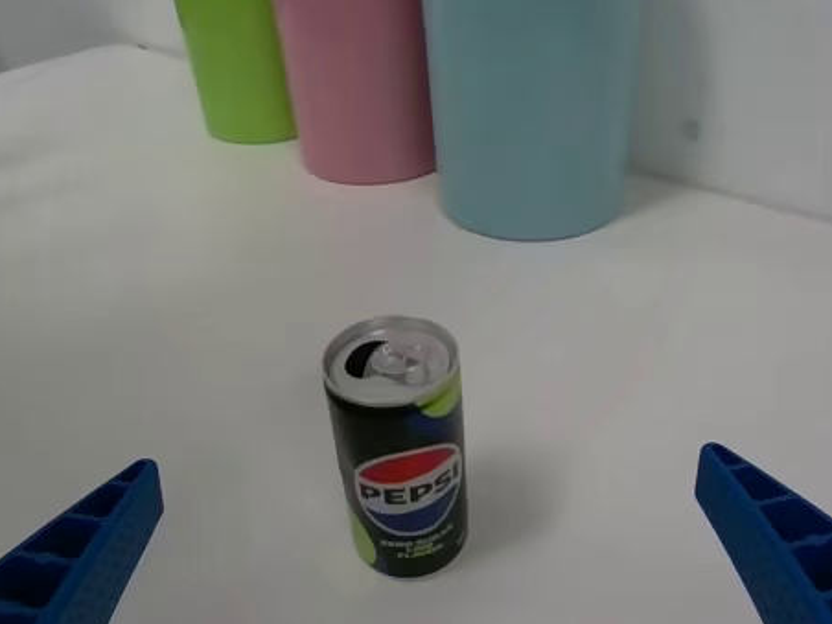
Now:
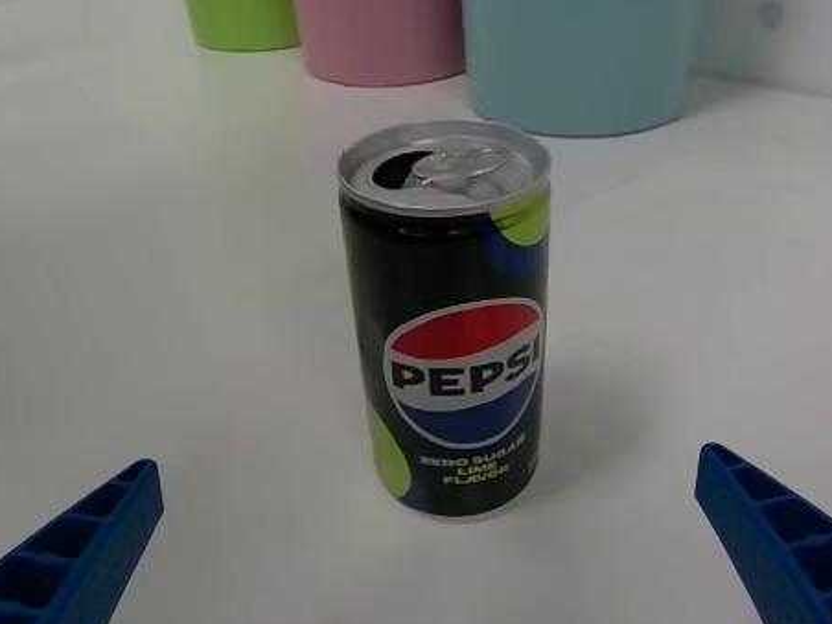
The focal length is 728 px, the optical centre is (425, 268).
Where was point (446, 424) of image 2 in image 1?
[396, 521]
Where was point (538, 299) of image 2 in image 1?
[455, 440]
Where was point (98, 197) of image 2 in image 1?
[136, 301]
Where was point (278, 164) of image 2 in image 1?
[281, 268]
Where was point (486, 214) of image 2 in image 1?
[414, 404]
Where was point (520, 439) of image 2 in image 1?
[448, 526]
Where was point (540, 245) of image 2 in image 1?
[454, 410]
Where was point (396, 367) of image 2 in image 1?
[363, 486]
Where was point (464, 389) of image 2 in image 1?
[406, 500]
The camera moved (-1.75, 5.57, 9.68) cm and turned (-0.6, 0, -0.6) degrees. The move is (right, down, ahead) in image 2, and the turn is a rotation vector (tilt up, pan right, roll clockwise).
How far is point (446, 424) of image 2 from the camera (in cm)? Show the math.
Match in image 1: (396, 521)
Lens distortion: small
Corrected for the turn = (396, 521) rotated by (0.6, 0, 0.6) degrees = (394, 512)
Disparity in y = 512 − 424 = 88 px
Pixels from centre = 512 − 268 = 244 px
Depth = (focal length × move down − pixels from centre × move ahead) ÷ disparity = (728 × 5.57 − 244 × 9.68) ÷ 88 = (4054.96 − 2361.92) ÷ 88 = 1693.04 ÷ 88 = 19.2 cm
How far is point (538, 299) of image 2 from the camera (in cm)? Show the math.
Match in image 1: (455, 440)
Lens distortion: small
Corrected for the turn = (455, 440) rotated by (0.6, 0, 0.6) degrees = (453, 432)
Disparity in y = 432 − 299 = 133 px
Pixels from centre = 432 − 268 = 164 px
Depth = (focal length × move down − pixels from centre × move ahead) ÷ disparity = (728 × 5.57 − 164 × 9.68) ÷ 133 = (4054.96 − 1587.52) ÷ 133 = 2467.44 ÷ 133 = 18.6 cm
